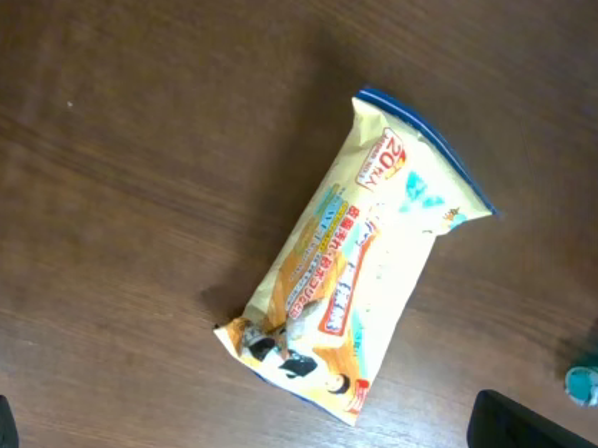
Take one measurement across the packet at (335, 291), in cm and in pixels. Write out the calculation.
Real size: about 19.8 cm
Endpoints: (276, 385), (438, 133)
Size in the image = sqrt((438 - 276)^2 + (385 - 133)^2) = 300 px
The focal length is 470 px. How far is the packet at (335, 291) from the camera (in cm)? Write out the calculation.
Depth = focal length * real size / size in the image = 470 * 19.8 / 300 = 31.0 cm
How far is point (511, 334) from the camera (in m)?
0.387
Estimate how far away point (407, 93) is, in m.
0.341
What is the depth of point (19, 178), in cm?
30.6
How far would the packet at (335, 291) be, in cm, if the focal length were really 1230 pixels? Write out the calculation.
Depth = focal length * real size / size in the image = 1230 * 19.8 / 300 = 81.2 cm
